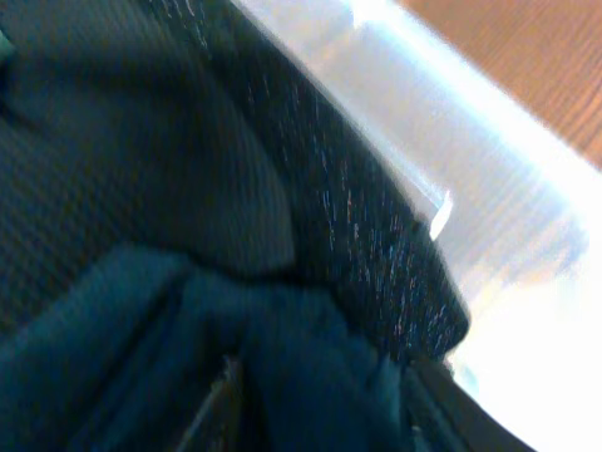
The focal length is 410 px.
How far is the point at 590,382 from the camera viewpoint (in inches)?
8.03

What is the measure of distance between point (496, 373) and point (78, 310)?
196 mm

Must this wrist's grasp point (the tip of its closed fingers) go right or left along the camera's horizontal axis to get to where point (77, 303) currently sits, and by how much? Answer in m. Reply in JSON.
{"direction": "left", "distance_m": 0.059}

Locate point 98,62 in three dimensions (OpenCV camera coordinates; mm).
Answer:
(-64, -52, 131)

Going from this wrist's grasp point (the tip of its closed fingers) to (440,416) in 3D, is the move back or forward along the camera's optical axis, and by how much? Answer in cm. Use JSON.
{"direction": "back", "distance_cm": 3.1}

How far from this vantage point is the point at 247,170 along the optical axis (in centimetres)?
12.5

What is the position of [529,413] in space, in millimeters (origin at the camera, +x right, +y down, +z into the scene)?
(115, 95, 200)

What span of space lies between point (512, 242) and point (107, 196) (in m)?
0.209

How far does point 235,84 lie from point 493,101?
0.650ft

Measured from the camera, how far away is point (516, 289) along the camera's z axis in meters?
0.220

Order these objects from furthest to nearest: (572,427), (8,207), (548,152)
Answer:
(548,152), (572,427), (8,207)

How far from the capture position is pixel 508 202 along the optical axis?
238 mm

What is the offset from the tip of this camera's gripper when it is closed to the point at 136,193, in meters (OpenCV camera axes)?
(-0.050, -0.043, 0.025)

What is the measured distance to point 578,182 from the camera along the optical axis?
240 millimetres

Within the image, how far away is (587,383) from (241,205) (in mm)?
205

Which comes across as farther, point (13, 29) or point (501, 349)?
point (501, 349)

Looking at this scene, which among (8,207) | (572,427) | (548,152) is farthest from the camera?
(548,152)

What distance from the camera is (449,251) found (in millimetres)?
229

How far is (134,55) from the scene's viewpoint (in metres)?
0.131

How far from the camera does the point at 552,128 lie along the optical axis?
0.253m

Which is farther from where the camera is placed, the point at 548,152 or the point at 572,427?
the point at 548,152

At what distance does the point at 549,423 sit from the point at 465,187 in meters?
0.132

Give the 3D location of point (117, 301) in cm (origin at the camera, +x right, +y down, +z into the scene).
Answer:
(-4.7, 2.0, 10.6)

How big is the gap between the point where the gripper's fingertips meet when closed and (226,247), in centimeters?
4.2

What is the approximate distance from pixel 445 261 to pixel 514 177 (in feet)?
0.234

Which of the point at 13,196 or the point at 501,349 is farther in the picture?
the point at 501,349

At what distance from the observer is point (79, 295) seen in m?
0.107
